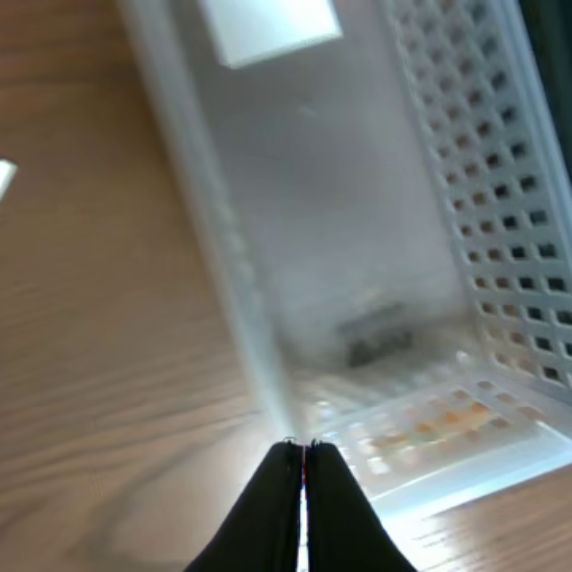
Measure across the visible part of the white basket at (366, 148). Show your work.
Actual size ~ 16.0 cm
Edges: (218, 277), (562, 162)
Apparent size = sqrt((562 - 218)**2 + (277 - 162)**2) = 363 px
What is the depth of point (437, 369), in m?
0.27
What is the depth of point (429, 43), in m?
0.23
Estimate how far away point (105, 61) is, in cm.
25.2
